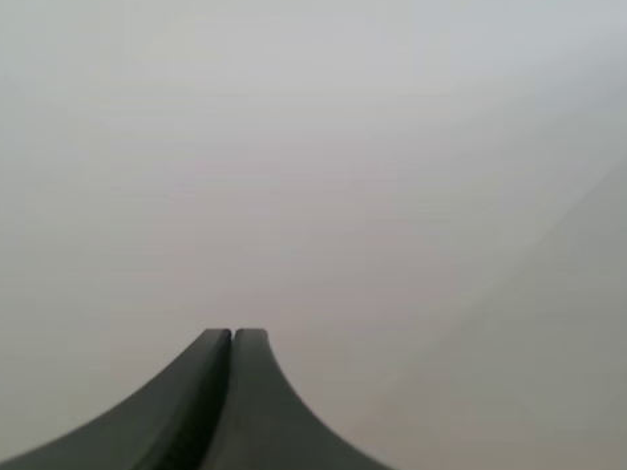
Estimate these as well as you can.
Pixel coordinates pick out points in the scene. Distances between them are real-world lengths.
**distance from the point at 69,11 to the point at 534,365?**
0.639 metres

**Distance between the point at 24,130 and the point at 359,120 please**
0.348 metres

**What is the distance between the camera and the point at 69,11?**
0.508 metres

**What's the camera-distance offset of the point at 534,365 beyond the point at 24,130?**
0.101 metres

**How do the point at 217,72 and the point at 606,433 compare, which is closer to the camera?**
the point at 217,72

